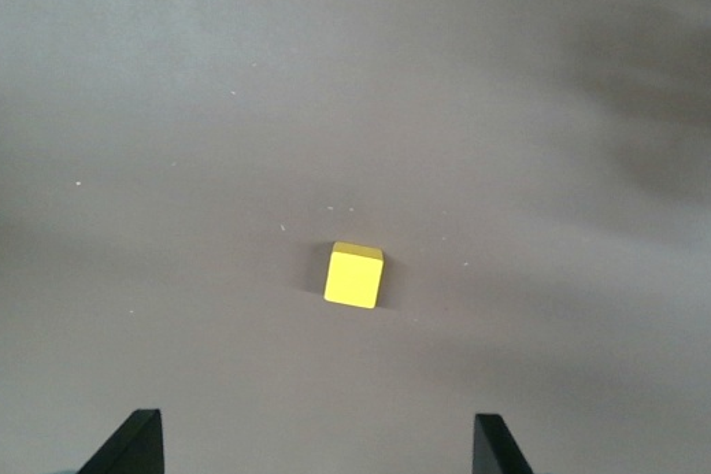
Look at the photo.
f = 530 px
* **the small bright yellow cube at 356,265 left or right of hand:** right
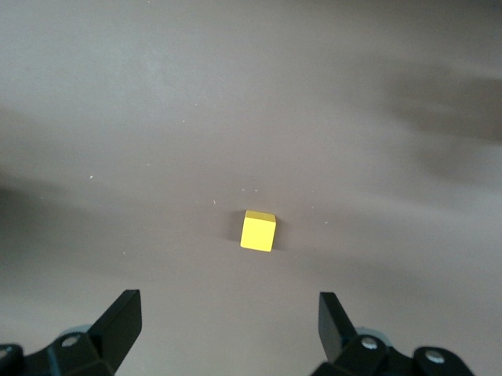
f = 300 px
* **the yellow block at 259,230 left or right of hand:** right
